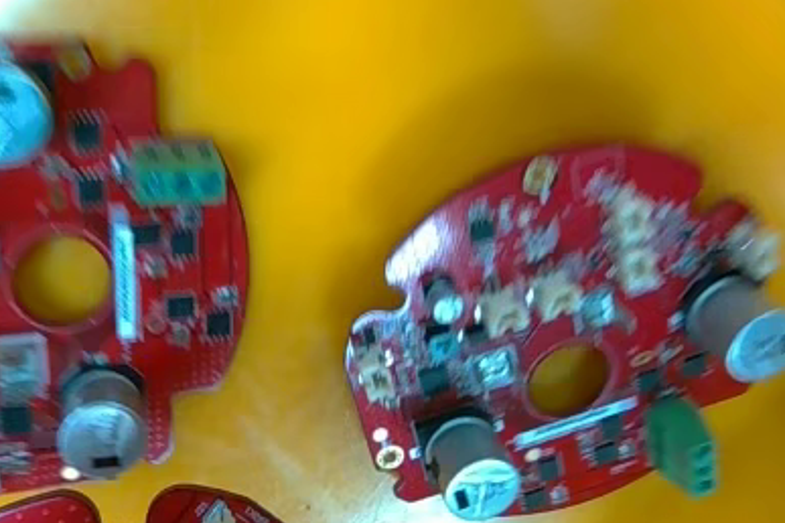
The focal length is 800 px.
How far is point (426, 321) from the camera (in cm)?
16.0
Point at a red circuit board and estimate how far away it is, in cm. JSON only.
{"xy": [558, 219], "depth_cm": 15.4}
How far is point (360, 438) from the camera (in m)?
0.180
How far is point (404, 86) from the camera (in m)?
0.159
